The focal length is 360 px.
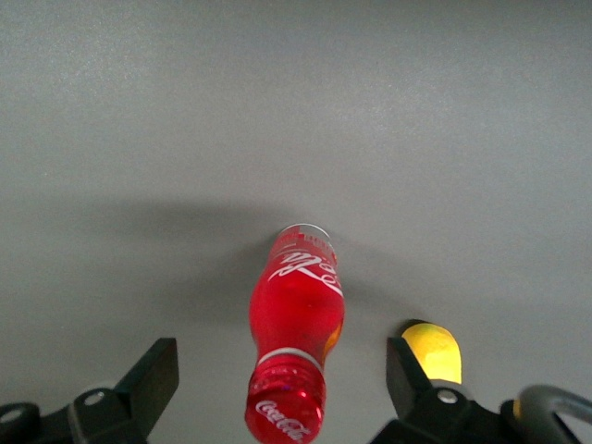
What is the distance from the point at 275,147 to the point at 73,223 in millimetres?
180

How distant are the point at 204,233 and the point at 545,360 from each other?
314 millimetres

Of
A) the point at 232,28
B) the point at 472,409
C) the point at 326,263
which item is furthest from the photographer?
the point at 232,28

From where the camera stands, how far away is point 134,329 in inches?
12.34

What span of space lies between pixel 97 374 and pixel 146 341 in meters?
0.060

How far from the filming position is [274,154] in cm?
27.9

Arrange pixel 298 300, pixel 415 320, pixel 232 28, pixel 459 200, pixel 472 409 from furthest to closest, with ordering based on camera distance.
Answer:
pixel 415 320 → pixel 459 200 → pixel 232 28 → pixel 298 300 → pixel 472 409

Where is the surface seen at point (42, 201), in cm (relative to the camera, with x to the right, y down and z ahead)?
(-21.3, -1.8, 29.1)

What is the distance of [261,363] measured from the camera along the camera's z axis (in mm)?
128

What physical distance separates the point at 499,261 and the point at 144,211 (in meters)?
0.294

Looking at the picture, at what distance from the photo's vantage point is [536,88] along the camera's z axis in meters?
0.264

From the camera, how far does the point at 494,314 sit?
30.2 centimetres

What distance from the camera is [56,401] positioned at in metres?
0.331

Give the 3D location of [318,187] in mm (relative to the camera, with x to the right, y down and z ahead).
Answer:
(14, -28, 283)

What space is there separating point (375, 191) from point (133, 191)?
0.194 metres

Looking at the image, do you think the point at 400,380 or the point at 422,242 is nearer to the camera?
the point at 400,380

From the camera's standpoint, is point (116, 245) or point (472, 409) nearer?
point (472, 409)

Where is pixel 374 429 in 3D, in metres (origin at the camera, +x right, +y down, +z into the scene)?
(0.068, 0.192, 0.328)

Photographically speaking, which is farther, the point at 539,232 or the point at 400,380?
the point at 539,232

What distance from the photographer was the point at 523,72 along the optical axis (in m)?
0.262

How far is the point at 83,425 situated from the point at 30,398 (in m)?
0.340

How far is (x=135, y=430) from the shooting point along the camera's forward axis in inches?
3.06

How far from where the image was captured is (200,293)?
305 mm
